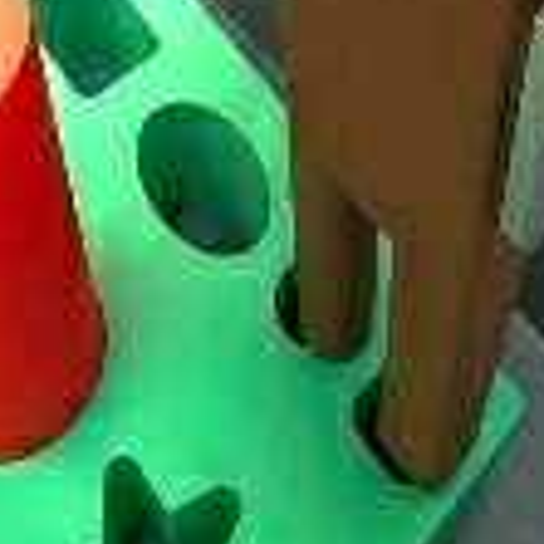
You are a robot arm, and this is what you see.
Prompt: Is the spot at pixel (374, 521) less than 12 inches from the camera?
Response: Yes.

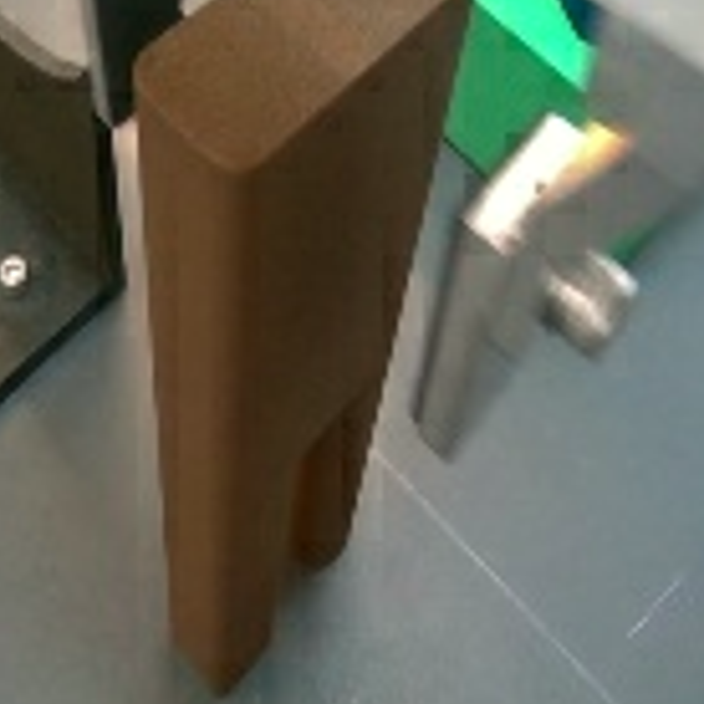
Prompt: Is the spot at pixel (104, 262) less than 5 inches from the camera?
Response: No.

